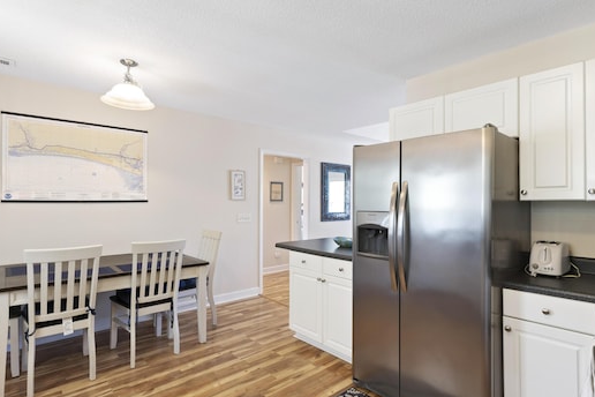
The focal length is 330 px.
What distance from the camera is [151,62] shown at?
2684 millimetres

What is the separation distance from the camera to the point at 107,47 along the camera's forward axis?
2.41 metres

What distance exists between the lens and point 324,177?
5.85 m

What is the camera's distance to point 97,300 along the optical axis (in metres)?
3.34

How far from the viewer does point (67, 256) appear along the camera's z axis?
225cm

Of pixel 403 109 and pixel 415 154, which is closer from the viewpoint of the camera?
pixel 415 154

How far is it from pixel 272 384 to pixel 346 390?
533 millimetres

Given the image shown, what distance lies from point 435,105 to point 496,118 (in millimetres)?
456

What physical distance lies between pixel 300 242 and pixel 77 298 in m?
1.94

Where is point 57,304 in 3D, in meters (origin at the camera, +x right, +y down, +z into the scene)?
(-1.66, 0.73, 2.26)

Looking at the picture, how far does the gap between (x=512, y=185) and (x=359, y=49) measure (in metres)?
1.38

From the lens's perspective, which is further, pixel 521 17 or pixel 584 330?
pixel 521 17

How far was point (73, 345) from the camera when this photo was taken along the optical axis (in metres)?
3.00

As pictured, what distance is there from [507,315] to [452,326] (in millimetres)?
291

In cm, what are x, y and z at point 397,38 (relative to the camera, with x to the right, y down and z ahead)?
(67, -107, 228)

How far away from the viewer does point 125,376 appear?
2469 millimetres

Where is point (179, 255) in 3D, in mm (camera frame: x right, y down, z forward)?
(-1022, 496, 2842)

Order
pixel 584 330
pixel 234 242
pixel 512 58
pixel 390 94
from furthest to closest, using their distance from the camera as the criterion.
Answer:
1. pixel 234 242
2. pixel 390 94
3. pixel 512 58
4. pixel 584 330

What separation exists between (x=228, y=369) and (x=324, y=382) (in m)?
0.77

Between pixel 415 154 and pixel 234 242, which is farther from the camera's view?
pixel 234 242

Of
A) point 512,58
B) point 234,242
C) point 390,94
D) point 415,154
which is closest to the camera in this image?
point 415,154

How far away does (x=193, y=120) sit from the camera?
13.4 ft

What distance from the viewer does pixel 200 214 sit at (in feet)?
13.6
